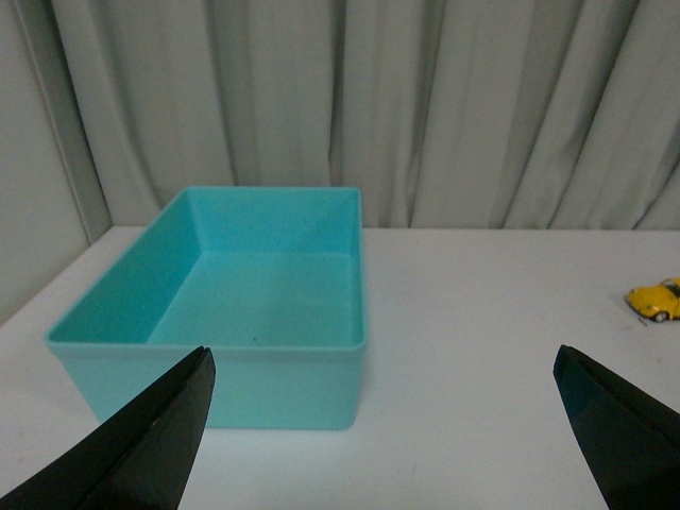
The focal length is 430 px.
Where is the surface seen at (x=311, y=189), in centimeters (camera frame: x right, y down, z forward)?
(-3.7, -9.5, 56.4)

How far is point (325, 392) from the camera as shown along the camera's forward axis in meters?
0.327

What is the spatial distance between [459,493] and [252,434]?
179 mm

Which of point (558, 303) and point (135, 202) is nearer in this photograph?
point (558, 303)

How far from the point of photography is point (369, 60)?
52.6 centimetres

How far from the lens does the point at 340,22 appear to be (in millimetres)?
517

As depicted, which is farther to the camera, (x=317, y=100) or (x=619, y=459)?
(x=317, y=100)

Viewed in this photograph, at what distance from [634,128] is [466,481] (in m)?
0.526

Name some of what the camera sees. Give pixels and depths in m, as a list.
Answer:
- toy [659, 300]: 0.501 m
- teal bin [228, 304]: 0.523 m

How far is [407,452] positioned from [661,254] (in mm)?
561

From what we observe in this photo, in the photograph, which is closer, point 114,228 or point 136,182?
point 136,182

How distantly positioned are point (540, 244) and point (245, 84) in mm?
509

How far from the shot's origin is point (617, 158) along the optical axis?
0.599 metres

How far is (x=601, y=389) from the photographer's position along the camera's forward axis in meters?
0.085

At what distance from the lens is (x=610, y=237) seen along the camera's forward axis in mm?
703

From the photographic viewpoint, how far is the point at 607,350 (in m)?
0.471

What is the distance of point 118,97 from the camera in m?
0.558

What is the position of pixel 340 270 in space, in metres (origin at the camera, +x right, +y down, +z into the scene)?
(0.001, 0.013, 0.591)
